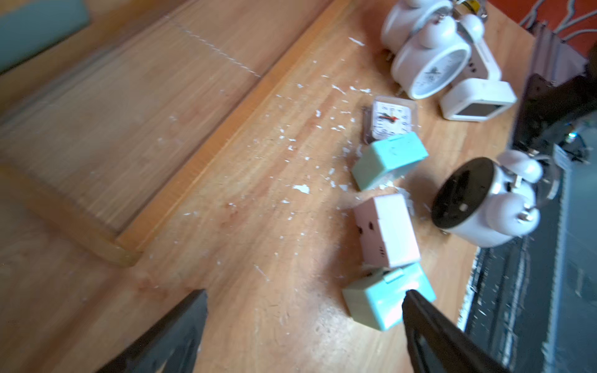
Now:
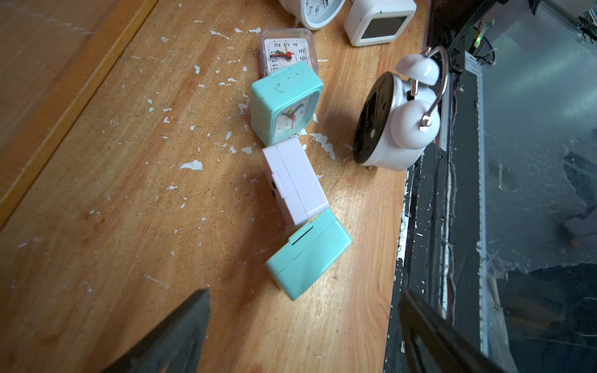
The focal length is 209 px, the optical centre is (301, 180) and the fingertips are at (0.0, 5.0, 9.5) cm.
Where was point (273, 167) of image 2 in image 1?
[380, 214]
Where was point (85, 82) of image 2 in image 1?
[253, 111]
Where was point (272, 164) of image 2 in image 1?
[380, 212]
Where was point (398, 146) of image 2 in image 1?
[489, 227]
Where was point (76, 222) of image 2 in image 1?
[220, 208]
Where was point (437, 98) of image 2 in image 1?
[537, 197]
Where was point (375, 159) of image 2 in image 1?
[460, 230]
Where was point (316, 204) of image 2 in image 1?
[407, 256]
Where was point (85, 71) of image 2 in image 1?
[254, 104]
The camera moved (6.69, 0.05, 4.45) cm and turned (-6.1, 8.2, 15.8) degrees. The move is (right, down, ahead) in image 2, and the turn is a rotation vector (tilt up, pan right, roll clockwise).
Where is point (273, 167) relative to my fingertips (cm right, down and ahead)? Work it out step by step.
In image 1: (380, 214)
Lens distortion: small
Corrected for the turn = (380, 214) rotated by (6.1, -8.2, -15.8) degrees = (350, 173)
Parallax in x = 350 − 273 = 77 px
Pixels from centre = 350 − 301 = 49 px
Depth = (focal length × move right − pixels from centre × move ahead) / parallax = (209 × 6.69 − 49 × 4.45) / 77 = (1398.21 − 218.05) / 77 = 1180.16 / 77 = 15.3 cm
Right of the camera = (x − centre x) × depth / focal length = (273 − 301) × 15.3 / 209 = -2.0 cm
Down from the camera = (y − centre y) × depth / focal length = (167 − 180) × 15.3 / 209 = -1.0 cm
Offset = (right, down, depth) − fingertips = (-2.0, -1.0, 15.3) − (0.0, 5.0, 9.5) = (-2.0, -6.0, 5.8) cm
Between the fingers? no
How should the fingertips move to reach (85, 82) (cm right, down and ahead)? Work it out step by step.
In image 1: (253, 111)
Lens distortion: small
Corrected for the turn = (253, 111) rotated by (6.1, -8.2, -15.8) degrees = (196, 103)
Parallax in x = 196 − 85 = 111 px
Pixels from centre = 196 − 301 = -105 px
Depth = (focal length × move right − pixels from centre × move ahead) / parallax = (209 × 6.69 − (-105) × 4.45) / 111 = (1398.21 − (-467.25)) / 111 = 1865.46 / 111 = 16.8 cm
Right of the camera ≈ -17.4 cm
Down from the camera ≈ -7.4 cm
Offset = (right, down, depth) − fingertips = (-17.4, -7.4, 16.8) − (0.0, 5.0, 9.5) = (-17.4, -12.4, 7.3) cm
Between the fingers? no
